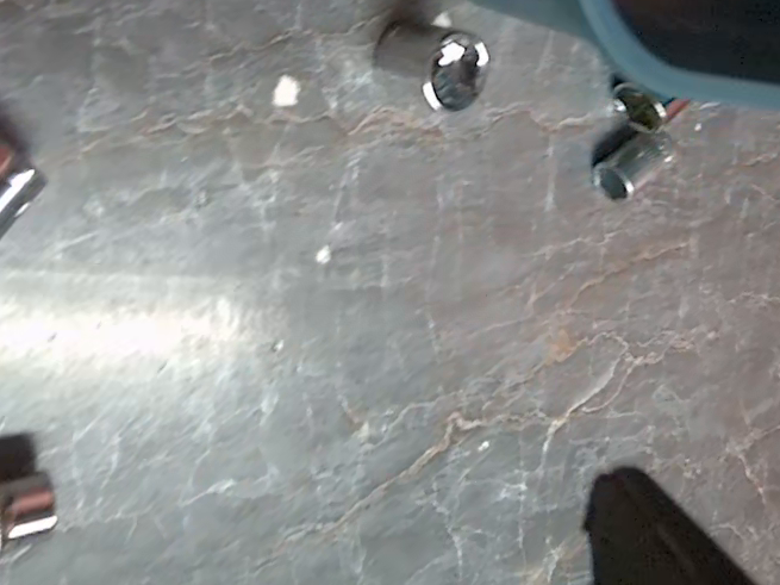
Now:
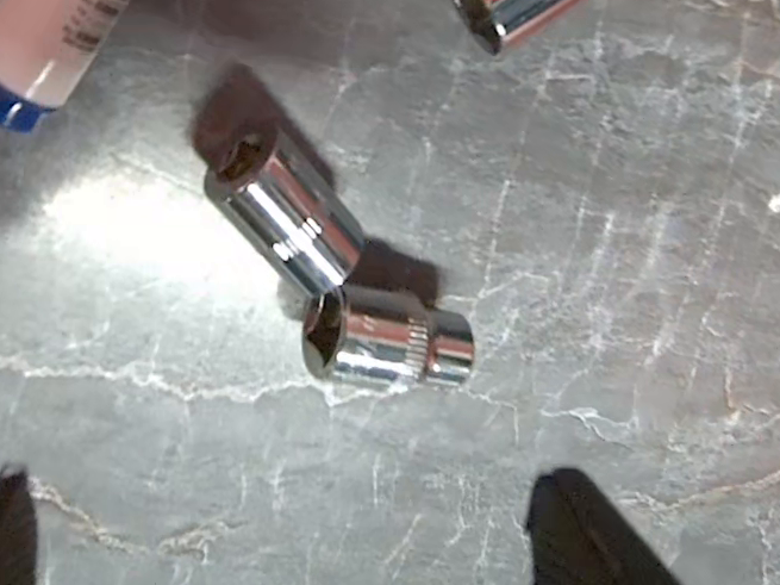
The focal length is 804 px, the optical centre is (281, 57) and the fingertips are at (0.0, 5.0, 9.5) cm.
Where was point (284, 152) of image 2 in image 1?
out of view
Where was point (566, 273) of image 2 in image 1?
[151, 387]
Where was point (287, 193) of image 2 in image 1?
out of view
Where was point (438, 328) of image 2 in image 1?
[9, 496]
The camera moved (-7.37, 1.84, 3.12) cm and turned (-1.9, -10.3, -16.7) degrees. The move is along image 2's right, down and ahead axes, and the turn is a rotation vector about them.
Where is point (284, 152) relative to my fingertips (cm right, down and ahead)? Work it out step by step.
Match in image 1: out of view, so can't triangulate
Estimated depth ≈ 12.7 cm
Right of the camera = (x − centre x) × depth / focal length = (284 − 281) × 12.7 / 804 = 0.0 cm
Down from the camera = (y − centre y) × depth / focal length = (152 − 57) × 12.7 / 804 = 1.5 cm
Offset = (right, down, depth) − fingertips = (0.0, 1.5, 12.7) − (0.0, 5.0, 9.5) = (0.0, -3.5, 3.2) cm
Would the fingertips close on that exact spot? no
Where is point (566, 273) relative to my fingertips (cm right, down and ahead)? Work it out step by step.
Match in image 1: (151, 387)
Lens distortion: small
Corrected for the turn = (151, 387) rotated by (1.9, 10.3, 16.7) degrees = (213, 321)
Shift in x = 213 − 566 = -353 px
Pixels from centre = 213 − 281 = -68 px
Depth = (focal length × move right − pixels from centre × move ahead) / shift = (804 × (-7.37) − (-68) × 3.12) / (-353) = (-5925.48 − (-212.16)) / (-353) = -5713.32 / (-353) = 16.2 cm
Right of the camera ≈ 5.7 cm
Down from the camera ≈ 4.1 cm
Offset = (right, down, depth) − fingertips = (5.7, 4.1, 16.2) − (0.0, 5.0, 9.5) = (5.7, -0.9, 6.7) cm
Would the fingertips close on that exact spot? no
